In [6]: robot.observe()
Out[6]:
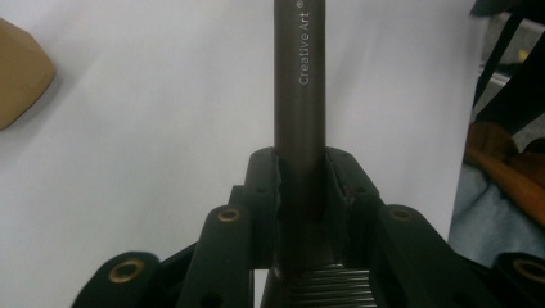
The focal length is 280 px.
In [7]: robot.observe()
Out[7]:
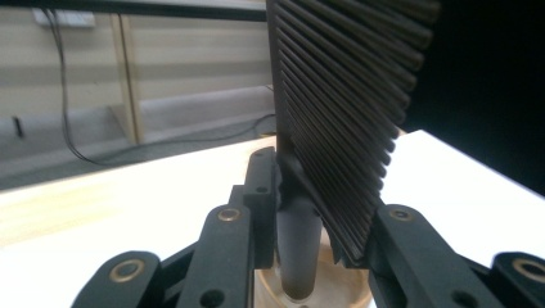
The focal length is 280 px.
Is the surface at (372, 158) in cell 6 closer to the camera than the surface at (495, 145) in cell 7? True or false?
true

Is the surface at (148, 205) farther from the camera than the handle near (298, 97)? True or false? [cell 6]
true

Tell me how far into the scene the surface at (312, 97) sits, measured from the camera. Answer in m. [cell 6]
0.084 meters

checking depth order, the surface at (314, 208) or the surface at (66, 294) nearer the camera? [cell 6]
the surface at (314, 208)

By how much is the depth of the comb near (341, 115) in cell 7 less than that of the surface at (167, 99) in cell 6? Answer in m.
0.152 meters

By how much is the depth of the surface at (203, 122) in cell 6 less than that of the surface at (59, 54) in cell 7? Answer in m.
0.801 meters

